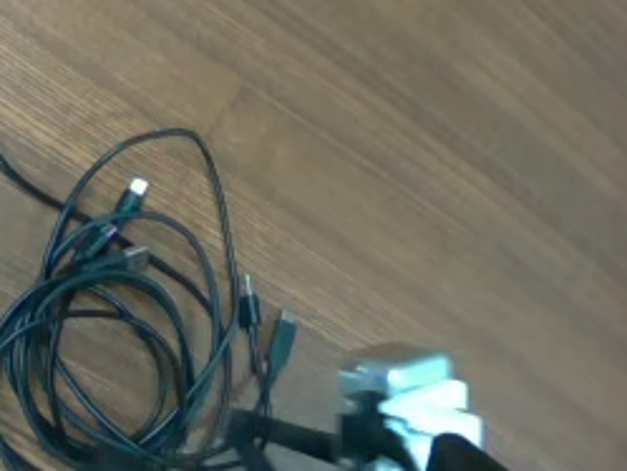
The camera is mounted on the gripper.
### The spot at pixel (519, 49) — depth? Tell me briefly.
I'd say 0.594m.

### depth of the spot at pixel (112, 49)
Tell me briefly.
0.428m from the camera.

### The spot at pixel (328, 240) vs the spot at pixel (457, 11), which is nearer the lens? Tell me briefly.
The spot at pixel (328, 240) sits closer.

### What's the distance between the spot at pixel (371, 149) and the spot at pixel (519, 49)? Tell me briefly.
Roughly 0.156m in a straight line.

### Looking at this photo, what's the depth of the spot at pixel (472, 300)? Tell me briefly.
About 0.544m from the camera.

